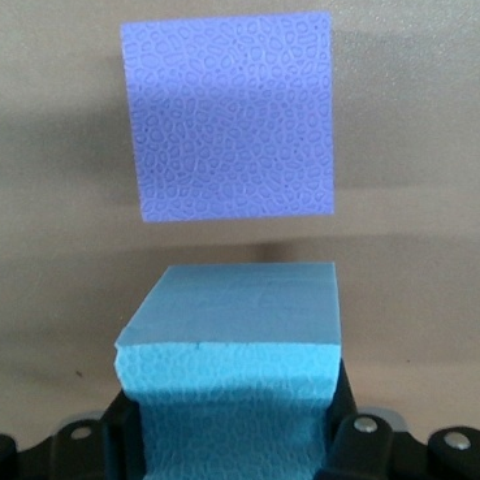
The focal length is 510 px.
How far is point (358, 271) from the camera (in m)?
0.220
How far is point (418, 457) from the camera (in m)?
0.108
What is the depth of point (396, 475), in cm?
10.1
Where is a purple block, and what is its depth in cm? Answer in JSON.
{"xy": [229, 94], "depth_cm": 14.4}
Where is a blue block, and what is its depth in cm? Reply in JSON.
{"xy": [229, 354], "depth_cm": 12.6}
